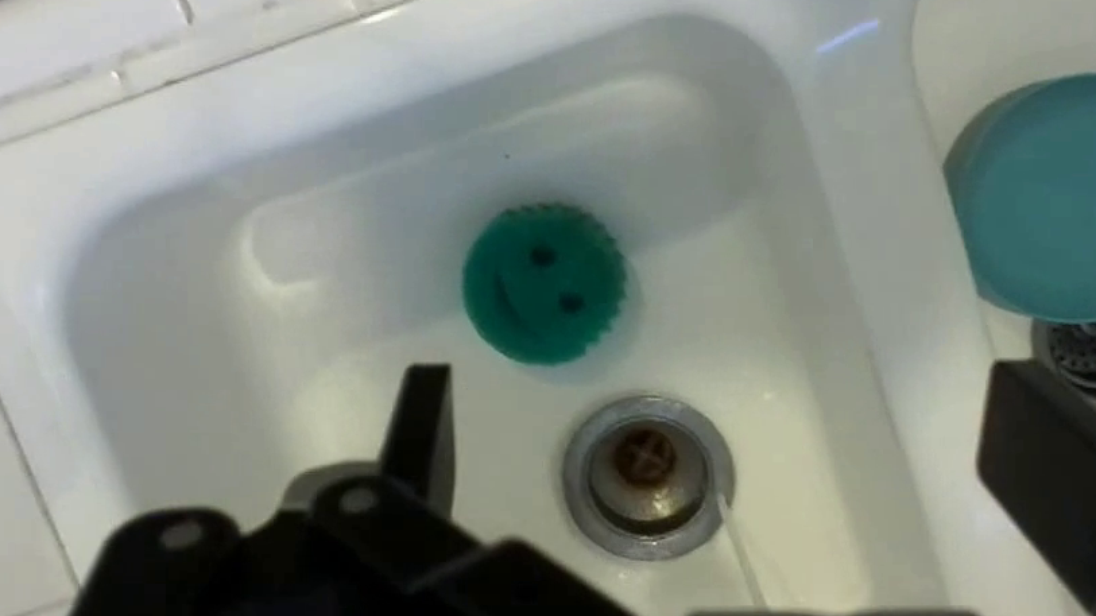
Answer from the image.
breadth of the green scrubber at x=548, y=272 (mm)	99
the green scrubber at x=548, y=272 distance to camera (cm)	59
